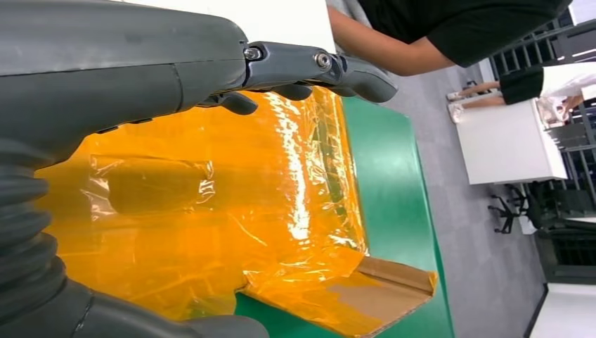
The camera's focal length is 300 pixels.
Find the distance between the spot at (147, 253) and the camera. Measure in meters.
Its depth is about 0.200 m.
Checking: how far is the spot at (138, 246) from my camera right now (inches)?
Somewhere near 7.7 in.
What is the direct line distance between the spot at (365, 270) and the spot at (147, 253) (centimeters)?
It's about 22.8 cm.
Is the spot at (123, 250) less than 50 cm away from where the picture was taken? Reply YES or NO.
YES
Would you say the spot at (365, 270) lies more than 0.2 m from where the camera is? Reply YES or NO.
YES
